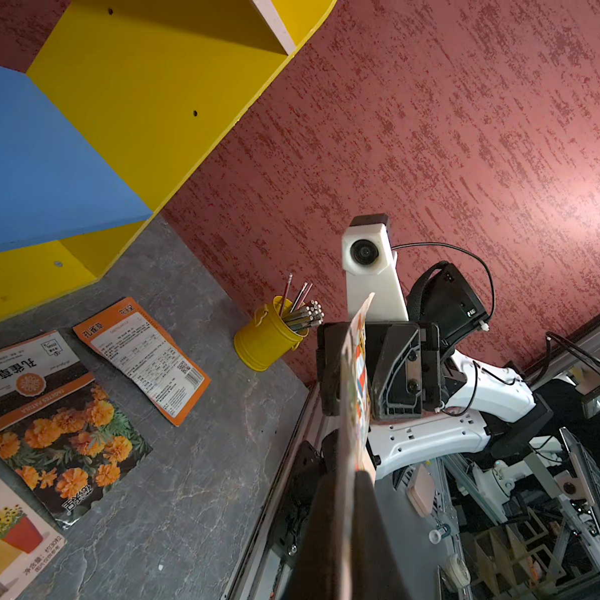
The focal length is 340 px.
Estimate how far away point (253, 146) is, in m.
0.73
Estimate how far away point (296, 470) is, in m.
0.57
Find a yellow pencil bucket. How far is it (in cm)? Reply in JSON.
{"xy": [266, 339], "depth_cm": 63.3}
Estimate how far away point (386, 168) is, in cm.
70.9
